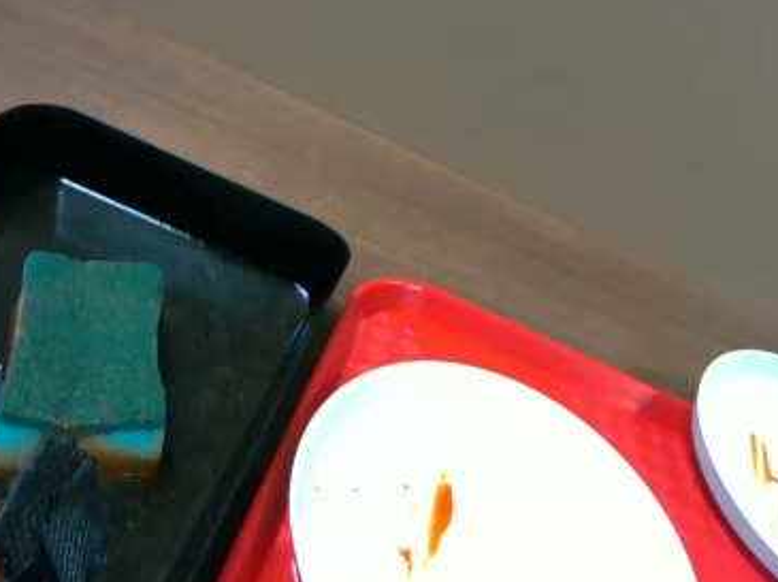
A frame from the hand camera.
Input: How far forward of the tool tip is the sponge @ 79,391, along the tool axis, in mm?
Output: 127
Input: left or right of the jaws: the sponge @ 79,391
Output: left
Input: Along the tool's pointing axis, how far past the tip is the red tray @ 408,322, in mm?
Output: 275
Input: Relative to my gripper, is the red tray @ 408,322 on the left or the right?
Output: left
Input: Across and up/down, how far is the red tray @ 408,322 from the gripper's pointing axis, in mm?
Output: 24 to the left, then 152 down
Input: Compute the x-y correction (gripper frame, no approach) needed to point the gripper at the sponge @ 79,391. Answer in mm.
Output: 132 to the left, then 85 down
